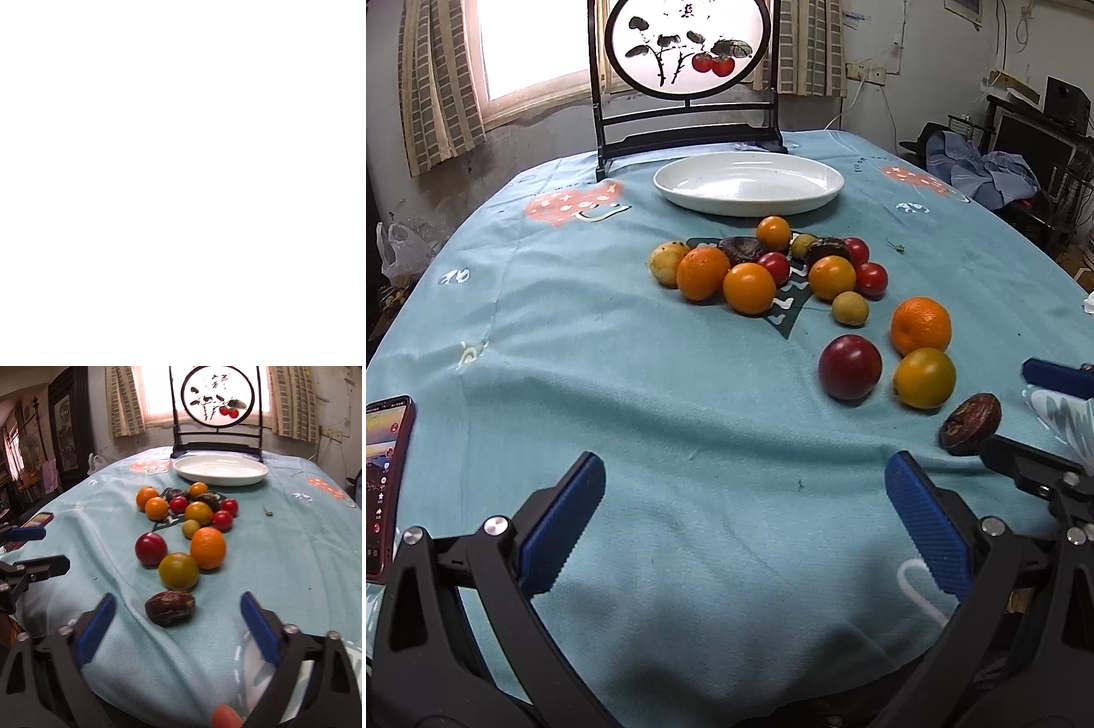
Point (522, 281) is how far from the camera?
[1] 25 inches
[2] 52 inches
[3] 12 inches
[4] 111 inches
[3]
What's the range from the camera to point (633, 72)?
[1] 7 inches
[2] 11 inches
[3] 18 inches
[3]
How far into the scene is point (487, 480), counting from the camera?
[1] 3 inches
[2] 6 inches
[3] 12 inches
[4] 2 inches
[2]
